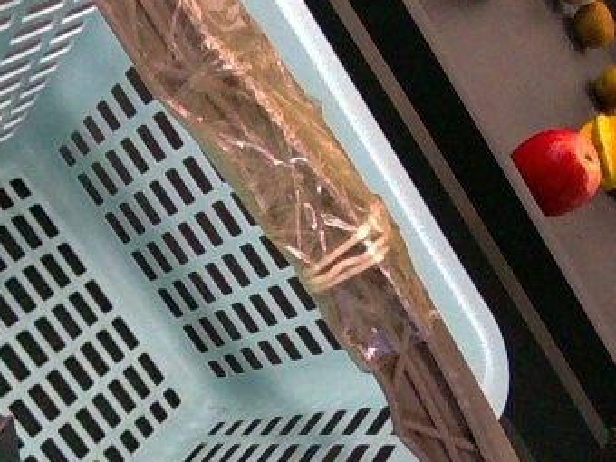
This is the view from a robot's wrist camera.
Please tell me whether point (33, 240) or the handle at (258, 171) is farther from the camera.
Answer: point (33, 240)
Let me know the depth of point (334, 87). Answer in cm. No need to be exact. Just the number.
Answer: 34
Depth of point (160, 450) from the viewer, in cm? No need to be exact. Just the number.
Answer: 42
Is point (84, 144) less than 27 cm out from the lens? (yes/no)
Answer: No
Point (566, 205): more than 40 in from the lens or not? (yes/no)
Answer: No
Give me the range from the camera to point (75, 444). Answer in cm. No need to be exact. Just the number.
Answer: 39
